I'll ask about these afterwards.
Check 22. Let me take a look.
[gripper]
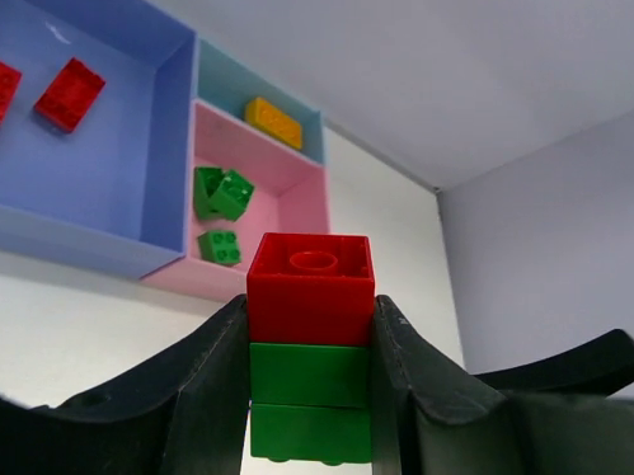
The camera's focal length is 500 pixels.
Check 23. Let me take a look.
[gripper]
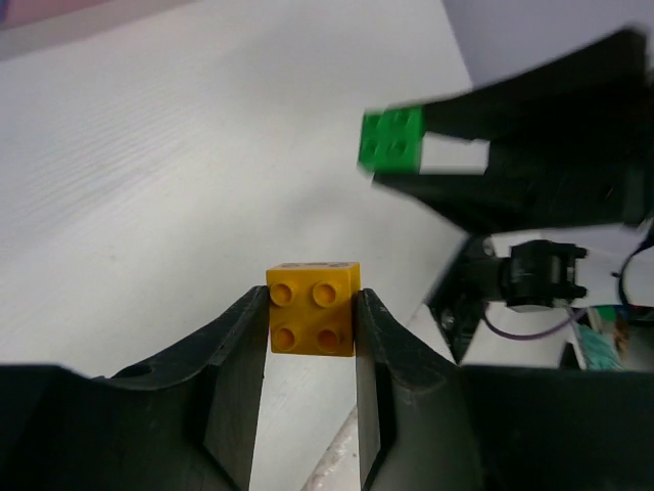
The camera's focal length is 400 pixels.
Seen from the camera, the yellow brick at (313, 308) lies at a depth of fourteen centimetres.
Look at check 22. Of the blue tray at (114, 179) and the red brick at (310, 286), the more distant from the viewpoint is the blue tray.
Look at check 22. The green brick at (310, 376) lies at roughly thirteen centimetres from the camera.
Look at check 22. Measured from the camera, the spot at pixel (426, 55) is sixty-four centimetres away.
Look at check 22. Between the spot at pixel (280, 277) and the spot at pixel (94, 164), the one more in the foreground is the spot at pixel (280, 277).
